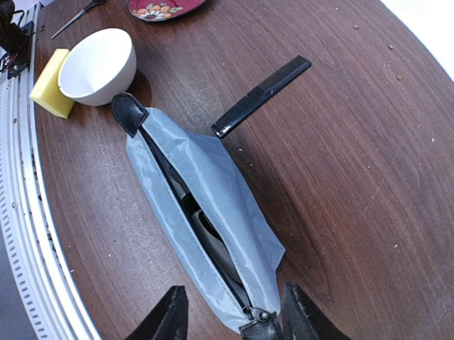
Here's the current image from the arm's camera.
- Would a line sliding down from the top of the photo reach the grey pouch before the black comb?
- No.
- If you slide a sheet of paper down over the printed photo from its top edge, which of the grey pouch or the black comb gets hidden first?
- The black comb.
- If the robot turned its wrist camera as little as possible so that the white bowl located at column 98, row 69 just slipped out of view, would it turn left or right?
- Right.
